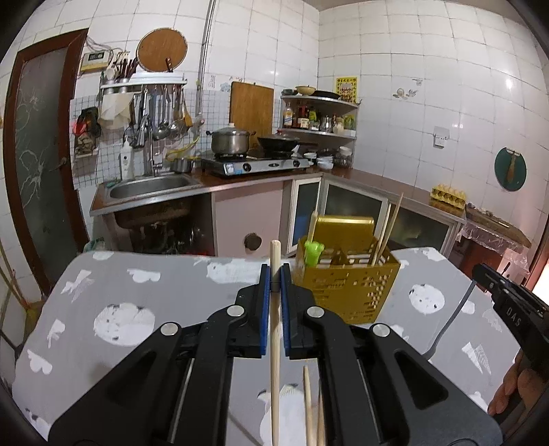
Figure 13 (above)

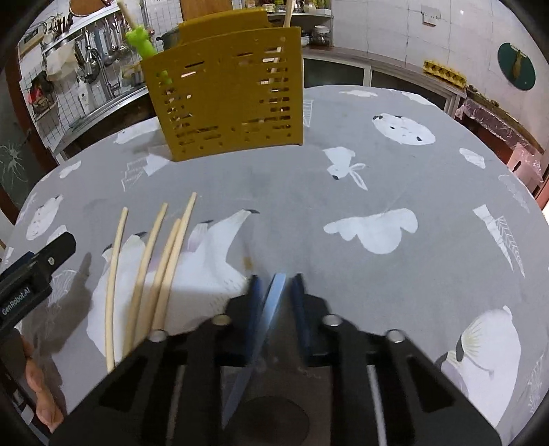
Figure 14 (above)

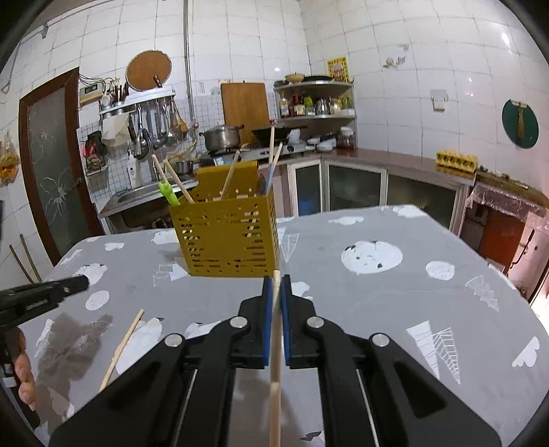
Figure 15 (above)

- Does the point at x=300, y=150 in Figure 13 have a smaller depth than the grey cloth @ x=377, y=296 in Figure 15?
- no
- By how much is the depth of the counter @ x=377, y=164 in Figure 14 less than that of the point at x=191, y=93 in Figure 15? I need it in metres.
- 1.15 meters
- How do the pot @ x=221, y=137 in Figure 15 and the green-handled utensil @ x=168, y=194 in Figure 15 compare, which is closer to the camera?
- the green-handled utensil
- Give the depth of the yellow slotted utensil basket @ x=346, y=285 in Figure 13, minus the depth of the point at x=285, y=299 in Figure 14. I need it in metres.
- 0.16 meters
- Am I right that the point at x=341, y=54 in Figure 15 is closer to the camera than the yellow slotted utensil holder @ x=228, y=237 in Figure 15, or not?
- no
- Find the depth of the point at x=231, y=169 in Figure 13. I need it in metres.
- 1.14 meters
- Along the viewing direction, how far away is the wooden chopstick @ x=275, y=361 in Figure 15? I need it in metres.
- 0.10 meters
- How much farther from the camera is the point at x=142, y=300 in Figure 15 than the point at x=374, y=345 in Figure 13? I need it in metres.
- 0.23 meters
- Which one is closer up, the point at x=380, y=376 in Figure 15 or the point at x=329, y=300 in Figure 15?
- the point at x=380, y=376 in Figure 15
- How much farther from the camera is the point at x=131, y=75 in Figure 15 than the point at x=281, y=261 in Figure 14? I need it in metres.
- 0.86 meters
